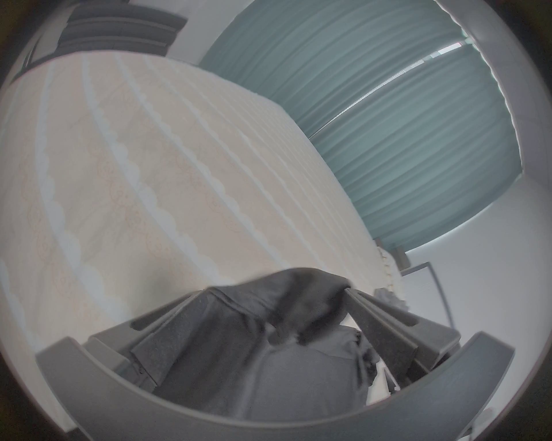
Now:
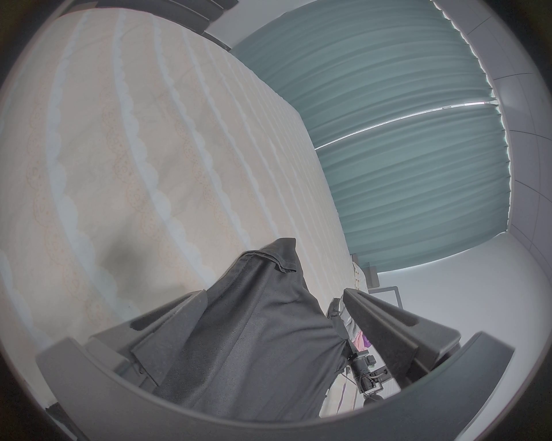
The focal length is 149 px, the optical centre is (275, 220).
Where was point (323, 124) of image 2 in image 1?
[310, 109]
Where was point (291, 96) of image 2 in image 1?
[269, 91]
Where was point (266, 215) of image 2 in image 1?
[242, 225]
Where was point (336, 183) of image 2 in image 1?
[341, 167]
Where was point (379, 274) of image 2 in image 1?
[407, 253]
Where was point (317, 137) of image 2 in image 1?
[309, 125]
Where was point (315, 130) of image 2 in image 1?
[306, 118]
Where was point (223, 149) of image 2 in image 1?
[160, 152]
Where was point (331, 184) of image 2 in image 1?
[335, 170]
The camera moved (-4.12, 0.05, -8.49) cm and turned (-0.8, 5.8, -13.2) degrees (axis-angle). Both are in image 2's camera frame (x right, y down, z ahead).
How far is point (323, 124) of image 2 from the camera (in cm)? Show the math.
Same point in image 1: (310, 109)
Lens distortion: too large to triangulate
Depth by eye ≈ 124.7 cm
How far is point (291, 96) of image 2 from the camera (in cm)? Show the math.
Same point in image 1: (269, 91)
Lens distortion: too large to triangulate
Depth by eye ≈ 123.1 cm
